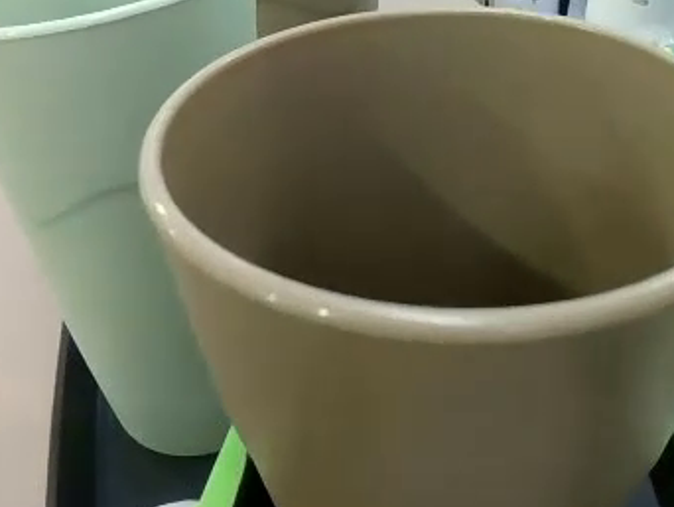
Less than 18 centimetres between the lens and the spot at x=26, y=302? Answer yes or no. No
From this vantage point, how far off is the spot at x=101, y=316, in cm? Around 19.6 centimetres
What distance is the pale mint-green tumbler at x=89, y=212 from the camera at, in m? Around 0.169 metres
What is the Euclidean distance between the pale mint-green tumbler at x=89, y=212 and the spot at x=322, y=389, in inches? Around 4.5 inches
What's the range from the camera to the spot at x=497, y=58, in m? Around 0.115 metres
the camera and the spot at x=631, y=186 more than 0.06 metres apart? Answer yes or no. Yes
